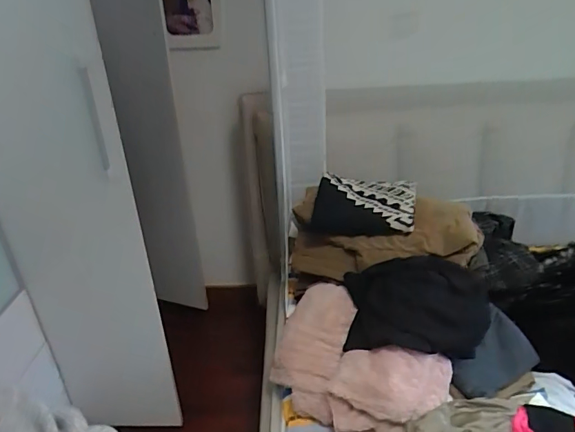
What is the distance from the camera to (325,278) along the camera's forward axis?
1.35m

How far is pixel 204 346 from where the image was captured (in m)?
2.05

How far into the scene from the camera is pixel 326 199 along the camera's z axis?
140.8 cm

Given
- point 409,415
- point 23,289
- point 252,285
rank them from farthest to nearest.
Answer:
point 252,285 → point 23,289 → point 409,415

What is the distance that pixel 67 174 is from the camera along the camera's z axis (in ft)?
3.67

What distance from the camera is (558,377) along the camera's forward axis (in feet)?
3.94

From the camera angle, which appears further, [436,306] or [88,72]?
[436,306]

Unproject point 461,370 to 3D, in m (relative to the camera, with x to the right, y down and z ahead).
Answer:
(0.476, 0.422, 1.231)

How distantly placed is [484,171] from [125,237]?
1229mm

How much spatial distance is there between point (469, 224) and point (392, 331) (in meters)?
0.39

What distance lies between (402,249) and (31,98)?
1.01m

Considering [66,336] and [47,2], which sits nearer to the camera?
[47,2]

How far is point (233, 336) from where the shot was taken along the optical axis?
205.3cm

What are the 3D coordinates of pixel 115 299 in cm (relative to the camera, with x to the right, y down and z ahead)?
(-50.4, 24.3, 131.8)

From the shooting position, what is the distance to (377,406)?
1.03m

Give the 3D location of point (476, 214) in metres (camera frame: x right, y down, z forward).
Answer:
(0.695, -0.006, 1.652)

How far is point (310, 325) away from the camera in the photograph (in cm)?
125.4

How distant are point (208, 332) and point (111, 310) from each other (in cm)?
80.3

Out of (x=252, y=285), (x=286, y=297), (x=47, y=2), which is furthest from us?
(x=252, y=285)

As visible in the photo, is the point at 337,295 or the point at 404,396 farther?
the point at 337,295

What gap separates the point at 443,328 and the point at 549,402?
1.050 feet

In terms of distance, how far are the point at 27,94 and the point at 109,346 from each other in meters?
0.77

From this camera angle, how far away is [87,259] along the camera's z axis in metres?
1.25
